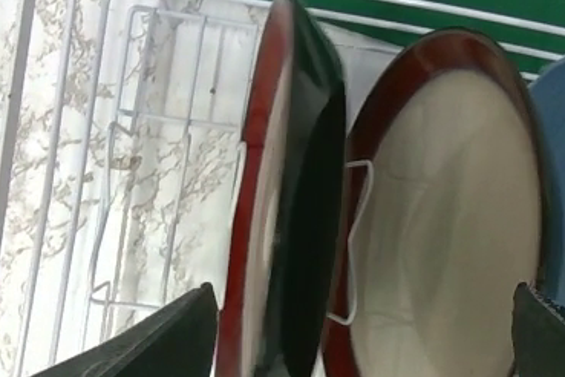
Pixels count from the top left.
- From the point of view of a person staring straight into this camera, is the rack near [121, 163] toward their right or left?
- Right
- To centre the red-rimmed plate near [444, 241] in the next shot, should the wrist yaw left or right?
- Right
